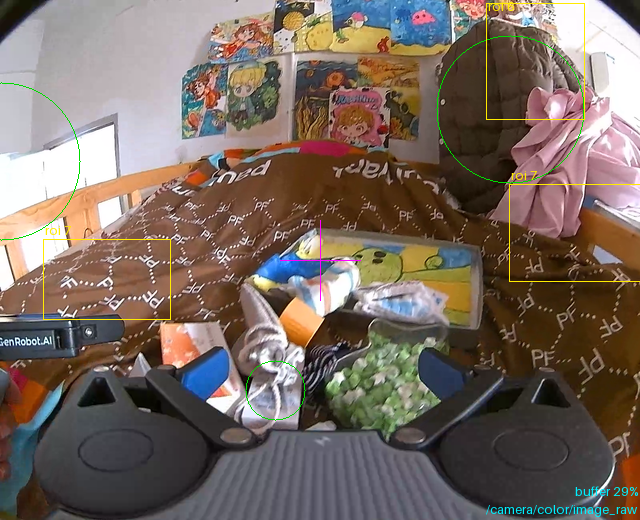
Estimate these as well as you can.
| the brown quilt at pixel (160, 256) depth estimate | 0.509 metres |
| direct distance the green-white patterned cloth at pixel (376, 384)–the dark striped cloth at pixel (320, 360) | 0.061 metres |
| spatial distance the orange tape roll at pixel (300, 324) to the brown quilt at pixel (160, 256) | 0.370 metres |
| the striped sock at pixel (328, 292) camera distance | 0.374 metres |
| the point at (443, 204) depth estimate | 0.620 metres |
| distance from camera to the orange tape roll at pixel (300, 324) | 0.299 metres |
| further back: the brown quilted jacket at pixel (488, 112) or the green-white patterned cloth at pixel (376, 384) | the brown quilted jacket |
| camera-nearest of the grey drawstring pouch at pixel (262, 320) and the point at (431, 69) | the grey drawstring pouch at pixel (262, 320) |
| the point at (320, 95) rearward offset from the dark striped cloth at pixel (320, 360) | 0.778 metres |
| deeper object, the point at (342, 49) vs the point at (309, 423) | the point at (342, 49) |
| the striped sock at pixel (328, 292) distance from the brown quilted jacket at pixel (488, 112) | 0.715 metres |
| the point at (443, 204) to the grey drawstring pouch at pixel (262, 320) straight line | 0.513 metres |
